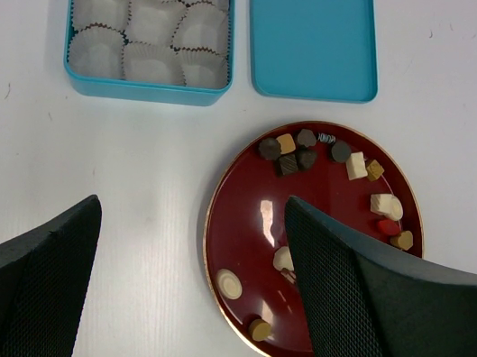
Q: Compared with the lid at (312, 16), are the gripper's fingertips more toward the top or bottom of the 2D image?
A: Bottom.
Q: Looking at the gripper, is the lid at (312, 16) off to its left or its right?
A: Right.
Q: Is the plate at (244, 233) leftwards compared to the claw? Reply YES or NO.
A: NO.
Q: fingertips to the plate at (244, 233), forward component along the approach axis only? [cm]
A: About 13.0 centimeters.
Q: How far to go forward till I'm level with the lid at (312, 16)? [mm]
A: About 394 millimeters.
